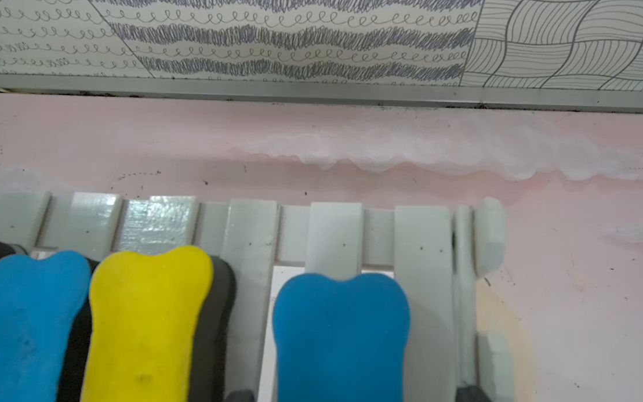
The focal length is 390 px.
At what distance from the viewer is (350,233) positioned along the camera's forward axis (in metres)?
0.137

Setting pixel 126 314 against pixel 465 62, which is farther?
pixel 465 62

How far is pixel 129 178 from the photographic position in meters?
0.488

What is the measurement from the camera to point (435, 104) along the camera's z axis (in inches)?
18.73

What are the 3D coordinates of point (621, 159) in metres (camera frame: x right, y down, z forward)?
(0.331, -0.043, 0.404)

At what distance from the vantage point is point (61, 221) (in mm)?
159

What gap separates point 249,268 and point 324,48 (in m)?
0.361

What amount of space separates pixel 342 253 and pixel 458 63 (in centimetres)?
38.0

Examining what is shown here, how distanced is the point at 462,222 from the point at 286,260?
63mm

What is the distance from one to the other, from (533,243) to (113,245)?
38.5cm

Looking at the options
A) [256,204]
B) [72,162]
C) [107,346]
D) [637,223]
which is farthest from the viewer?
[72,162]

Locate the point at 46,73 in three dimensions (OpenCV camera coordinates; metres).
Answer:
(-0.387, -0.169, 0.576)

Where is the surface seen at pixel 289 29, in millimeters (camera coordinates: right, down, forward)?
(-34, -177, 428)

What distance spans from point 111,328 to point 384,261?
85 millimetres

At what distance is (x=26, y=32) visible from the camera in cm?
49.7

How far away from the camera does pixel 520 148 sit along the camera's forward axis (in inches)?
16.78

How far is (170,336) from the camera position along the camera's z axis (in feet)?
0.377

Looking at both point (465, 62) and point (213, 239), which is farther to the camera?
point (465, 62)

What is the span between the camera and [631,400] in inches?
13.32

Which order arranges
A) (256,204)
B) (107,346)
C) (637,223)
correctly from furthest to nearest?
(637,223), (256,204), (107,346)

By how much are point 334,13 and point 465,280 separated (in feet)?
1.122

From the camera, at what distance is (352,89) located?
49.5 cm

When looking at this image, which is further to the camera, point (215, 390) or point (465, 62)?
point (465, 62)
